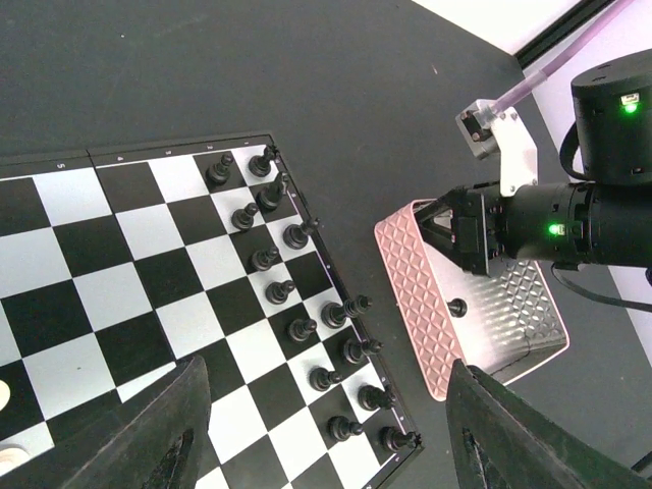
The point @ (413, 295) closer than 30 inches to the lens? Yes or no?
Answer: Yes
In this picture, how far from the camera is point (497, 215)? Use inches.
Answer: 11.4 inches
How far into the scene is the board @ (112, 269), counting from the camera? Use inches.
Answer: 8.9 inches
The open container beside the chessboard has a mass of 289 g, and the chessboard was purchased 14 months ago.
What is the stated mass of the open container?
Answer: 289 g
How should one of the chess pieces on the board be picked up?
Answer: It should be grasped gently from above, taking care not to knock over the neighbouring pieces.
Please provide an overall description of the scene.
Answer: A chessboard with black and white squares lies on a dark surface, with dark chess pieces lined up along one side and a few light pieces partly visible at the left. To the right, a black robotic arm with green lights reaches into an open, pale pink container that holds a dark piece. Two dark gripper fingers appear at the bottom edge of the picture.
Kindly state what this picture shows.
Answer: The picture shows a chess set on a dark surface beside an open container into which a black robotic arm is reaching.
